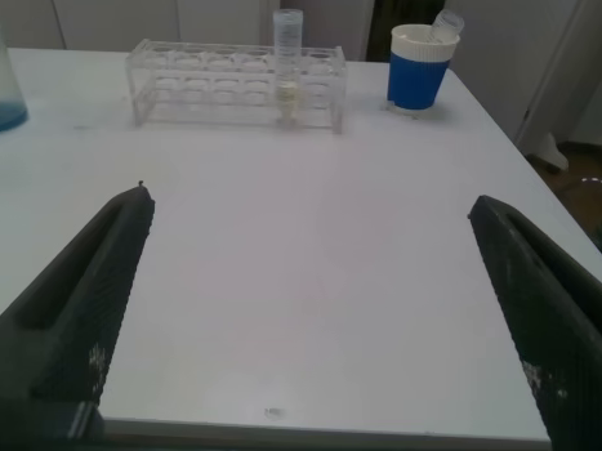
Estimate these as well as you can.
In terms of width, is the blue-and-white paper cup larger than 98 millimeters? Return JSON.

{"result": false}

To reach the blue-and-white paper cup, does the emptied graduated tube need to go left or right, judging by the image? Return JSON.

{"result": "right"}

